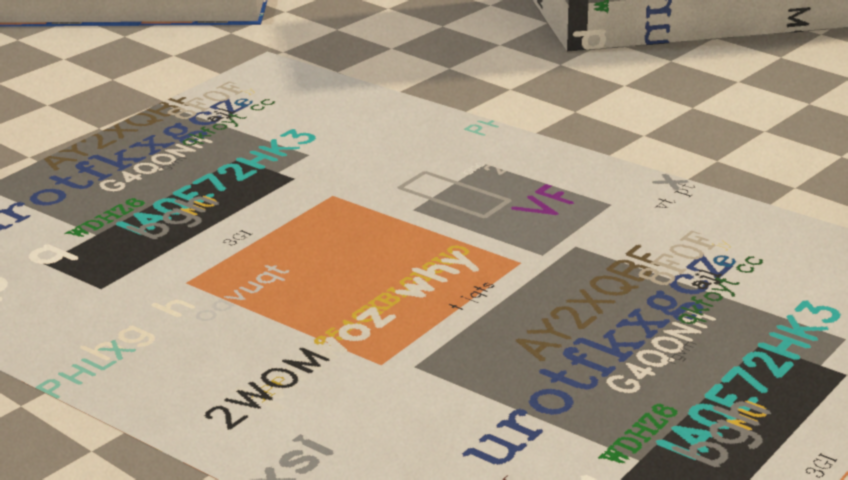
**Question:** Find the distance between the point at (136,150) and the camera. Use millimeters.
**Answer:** 568

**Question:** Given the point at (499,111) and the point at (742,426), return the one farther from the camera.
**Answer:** point at (499,111)

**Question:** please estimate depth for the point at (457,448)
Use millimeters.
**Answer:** 416

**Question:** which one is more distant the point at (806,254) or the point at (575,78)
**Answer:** point at (575,78)

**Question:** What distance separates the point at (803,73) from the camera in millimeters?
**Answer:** 618

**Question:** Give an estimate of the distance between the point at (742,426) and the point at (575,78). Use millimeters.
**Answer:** 224

